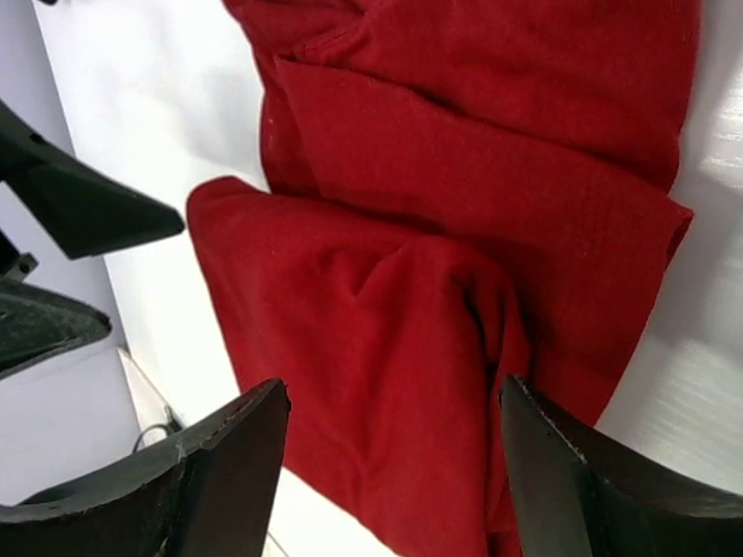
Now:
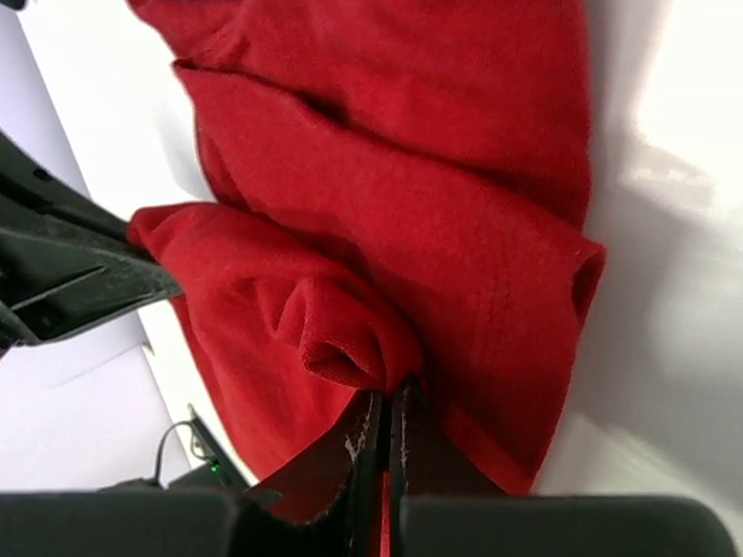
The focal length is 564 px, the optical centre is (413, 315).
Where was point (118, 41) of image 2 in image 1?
[172, 41]
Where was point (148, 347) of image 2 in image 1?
[125, 349]
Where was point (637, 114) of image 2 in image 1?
[720, 115]
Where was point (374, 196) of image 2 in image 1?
[481, 175]
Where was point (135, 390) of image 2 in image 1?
[107, 392]
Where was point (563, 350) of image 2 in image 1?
[641, 299]
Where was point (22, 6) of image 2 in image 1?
[53, 2]
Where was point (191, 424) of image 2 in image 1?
[166, 426]
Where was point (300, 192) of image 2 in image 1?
[392, 175]
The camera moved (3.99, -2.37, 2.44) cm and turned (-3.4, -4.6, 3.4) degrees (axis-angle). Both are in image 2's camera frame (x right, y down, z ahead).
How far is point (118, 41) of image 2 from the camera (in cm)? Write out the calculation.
Same point in image 1: (172, 41)
Lens distortion: small
With the camera's turn undone = (172, 41) rotated by (3.4, 4.6, -3.4) degrees = (201, 22)
Shift in x = 201 − 118 = 83 px
Pixels from centre = 201 − 413 = -212 px
Depth = (focal length × move right − pixels from centre × move ahead) ÷ shift = (564 × 3.99 − (-212) × 2.44) ÷ 83 = (2250.36 − (-517.28)) ÷ 83 = 2767.64 ÷ 83 = 33.3 cm
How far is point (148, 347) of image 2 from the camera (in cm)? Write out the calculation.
Same point in image 1: (125, 349)
Lens distortion: small
With the camera's turn undone = (125, 349) rotated by (3.4, 4.6, -3.4) degrees = (182, 330)
Shift in x = 182 − 148 = 34 px
Pixels from centre = 182 − 413 = -231 px
Depth = (focal length × move right − pixels from centre × move ahead) ÷ shift = (564 × 3.99 − (-231) × 2.44) ÷ 34 = (2250.36 − (-563.64)) ÷ 34 = 2814 ÷ 34 = 82.8 cm
